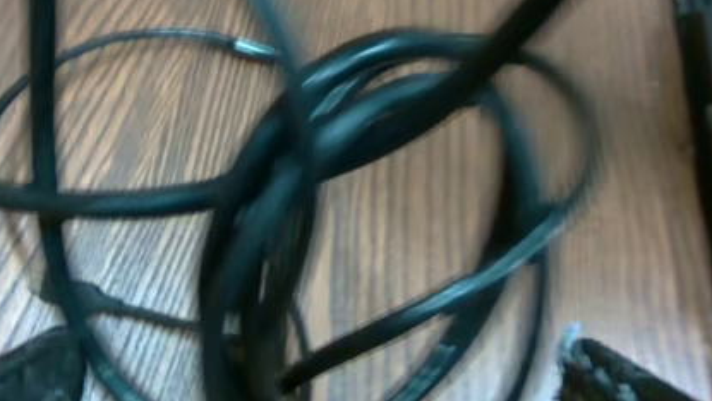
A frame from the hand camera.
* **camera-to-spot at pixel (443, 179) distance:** 29.5 centimeters
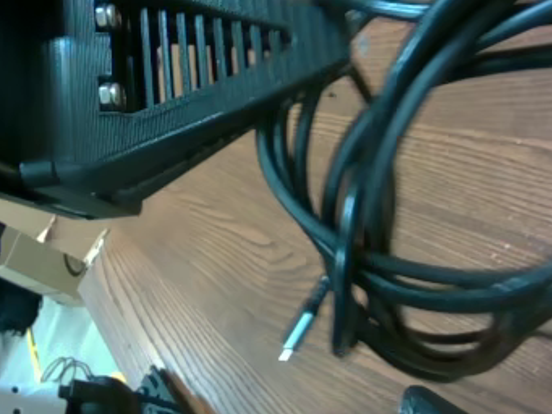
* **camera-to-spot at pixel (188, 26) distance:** 13.7 centimeters
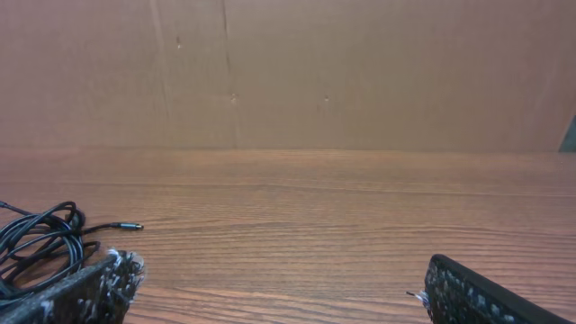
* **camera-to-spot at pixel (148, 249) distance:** 36.8 centimeters
